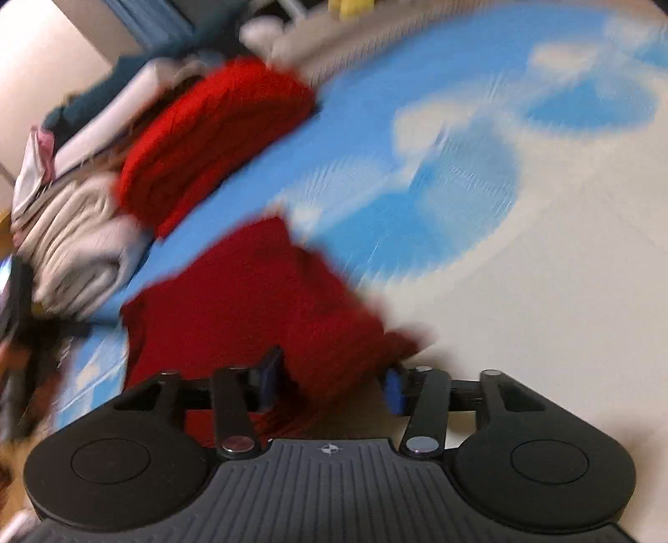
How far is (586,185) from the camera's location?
0.195 metres

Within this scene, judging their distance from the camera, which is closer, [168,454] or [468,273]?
[168,454]

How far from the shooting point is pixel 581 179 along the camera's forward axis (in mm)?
201

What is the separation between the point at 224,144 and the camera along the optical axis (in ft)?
2.309

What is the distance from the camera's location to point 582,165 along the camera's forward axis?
0.207 metres

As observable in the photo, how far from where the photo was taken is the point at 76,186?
68.9 centimetres

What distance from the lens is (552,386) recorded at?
14.1cm

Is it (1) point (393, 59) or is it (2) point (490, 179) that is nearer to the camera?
(2) point (490, 179)

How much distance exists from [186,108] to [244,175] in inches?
9.23

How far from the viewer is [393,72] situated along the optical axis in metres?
0.651

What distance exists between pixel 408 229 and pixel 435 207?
37mm

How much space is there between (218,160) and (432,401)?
2.641ft

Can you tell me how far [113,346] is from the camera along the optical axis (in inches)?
22.73

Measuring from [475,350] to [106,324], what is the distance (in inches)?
34.60

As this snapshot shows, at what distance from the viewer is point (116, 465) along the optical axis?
42 millimetres

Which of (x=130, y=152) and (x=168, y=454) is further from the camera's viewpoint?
(x=130, y=152)

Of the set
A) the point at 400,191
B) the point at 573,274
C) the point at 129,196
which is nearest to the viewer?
the point at 573,274

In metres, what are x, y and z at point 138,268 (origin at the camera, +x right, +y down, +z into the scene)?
(-0.561, -0.037, 0.795)

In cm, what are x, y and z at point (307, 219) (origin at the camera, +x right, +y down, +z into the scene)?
(-3.1, -8.5, 42.2)

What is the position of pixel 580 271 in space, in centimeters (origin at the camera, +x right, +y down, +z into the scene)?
(17.5, -0.7, 16.6)

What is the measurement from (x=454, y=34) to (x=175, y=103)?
0.821 metres

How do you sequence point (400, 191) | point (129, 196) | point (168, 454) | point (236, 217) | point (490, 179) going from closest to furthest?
point (168, 454)
point (490, 179)
point (400, 191)
point (236, 217)
point (129, 196)

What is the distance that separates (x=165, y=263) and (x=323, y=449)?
72.7cm
